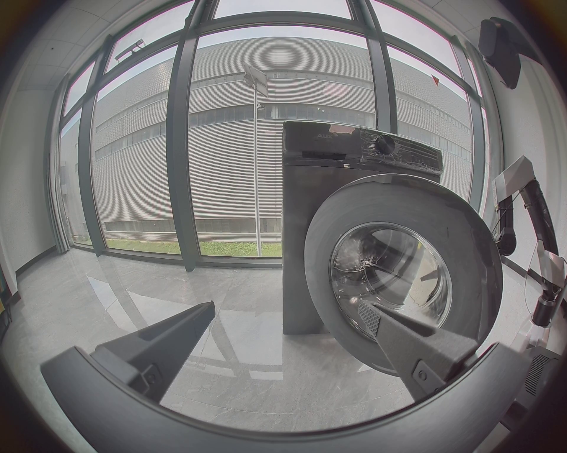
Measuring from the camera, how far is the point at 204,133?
0.919 metres

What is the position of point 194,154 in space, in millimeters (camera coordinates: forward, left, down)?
(964, 644, -529)

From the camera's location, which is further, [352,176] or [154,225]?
[154,225]

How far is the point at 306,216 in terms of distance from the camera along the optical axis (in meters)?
0.431

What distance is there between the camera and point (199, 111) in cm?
86.4

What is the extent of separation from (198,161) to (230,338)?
1.131 metres

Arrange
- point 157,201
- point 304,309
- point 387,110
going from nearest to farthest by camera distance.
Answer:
point 304,309
point 387,110
point 157,201

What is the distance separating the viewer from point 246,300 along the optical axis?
2.736 feet

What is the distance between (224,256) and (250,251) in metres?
0.228

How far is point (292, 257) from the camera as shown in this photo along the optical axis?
47.2 cm

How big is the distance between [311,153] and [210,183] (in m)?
0.905

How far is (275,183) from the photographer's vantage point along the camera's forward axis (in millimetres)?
1039

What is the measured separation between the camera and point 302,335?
2.010ft

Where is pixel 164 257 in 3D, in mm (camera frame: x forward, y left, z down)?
(1180, 1091, 283)

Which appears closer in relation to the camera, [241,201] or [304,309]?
[304,309]

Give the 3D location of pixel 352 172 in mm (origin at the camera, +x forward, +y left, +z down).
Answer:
(388, -193, -148)

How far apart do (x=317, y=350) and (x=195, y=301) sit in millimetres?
721

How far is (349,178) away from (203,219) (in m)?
1.081

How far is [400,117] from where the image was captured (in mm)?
837

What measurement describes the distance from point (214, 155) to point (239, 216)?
48.1 centimetres

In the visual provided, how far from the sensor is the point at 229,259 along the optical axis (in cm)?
119.1

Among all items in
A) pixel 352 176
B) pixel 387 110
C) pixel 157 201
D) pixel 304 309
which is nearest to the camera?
pixel 352 176

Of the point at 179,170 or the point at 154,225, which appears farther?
the point at 154,225
